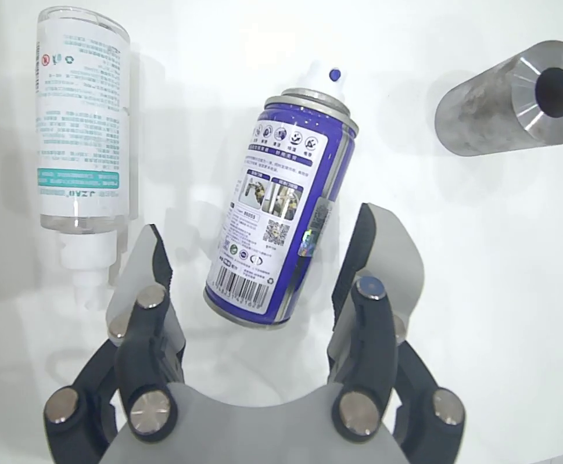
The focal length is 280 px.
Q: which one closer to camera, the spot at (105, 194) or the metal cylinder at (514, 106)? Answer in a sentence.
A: The metal cylinder at (514, 106) sits closer.
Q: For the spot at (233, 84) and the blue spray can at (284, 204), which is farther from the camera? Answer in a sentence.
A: That's the spot at (233, 84).
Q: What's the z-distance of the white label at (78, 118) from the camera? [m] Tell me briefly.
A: 0.11 meters, roughly.
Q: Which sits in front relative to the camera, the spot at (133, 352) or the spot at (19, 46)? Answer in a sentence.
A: That's the spot at (133, 352).
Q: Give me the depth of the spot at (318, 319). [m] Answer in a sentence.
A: Its depth is about 0.17 meters.
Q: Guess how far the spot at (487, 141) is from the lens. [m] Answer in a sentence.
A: The camera is 0.12 meters from the spot at (487, 141).
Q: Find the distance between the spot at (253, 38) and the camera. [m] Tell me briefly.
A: Approximately 0.14 meters.
